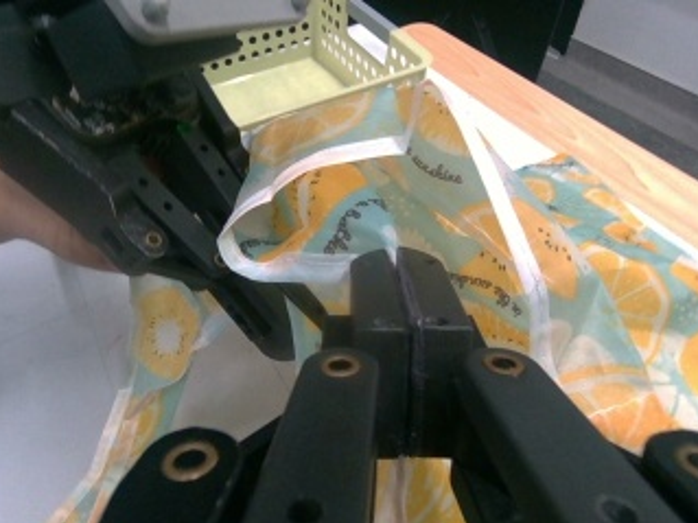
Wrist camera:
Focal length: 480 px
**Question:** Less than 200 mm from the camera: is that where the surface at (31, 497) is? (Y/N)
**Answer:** N

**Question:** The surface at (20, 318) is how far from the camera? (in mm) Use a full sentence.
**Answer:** The camera is separated from the surface at (20, 318) by 325 mm.

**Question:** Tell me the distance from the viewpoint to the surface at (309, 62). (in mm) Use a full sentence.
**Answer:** Measured from the camera, the surface at (309, 62) is 528 mm away.

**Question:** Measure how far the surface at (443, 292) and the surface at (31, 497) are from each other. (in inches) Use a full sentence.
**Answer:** Taking depth into account, the surface at (443, 292) and the surface at (31, 497) are 10.8 in apart.

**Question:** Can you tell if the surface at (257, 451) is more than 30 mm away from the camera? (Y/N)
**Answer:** Y

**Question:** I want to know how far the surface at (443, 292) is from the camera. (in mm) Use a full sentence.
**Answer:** Along the camera's viewing axis, the surface at (443, 292) is 90 mm out.

